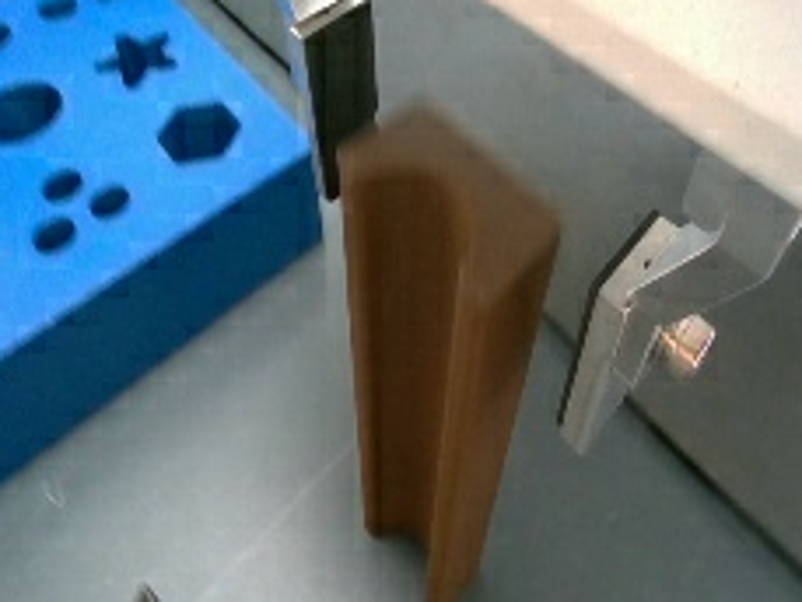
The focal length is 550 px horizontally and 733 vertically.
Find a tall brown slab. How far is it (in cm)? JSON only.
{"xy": [429, 362], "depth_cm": 16.9}
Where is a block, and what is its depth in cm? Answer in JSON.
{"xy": [145, 183], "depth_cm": 26.7}
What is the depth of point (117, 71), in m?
0.308
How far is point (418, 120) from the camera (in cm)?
13.4
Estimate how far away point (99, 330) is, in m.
0.247
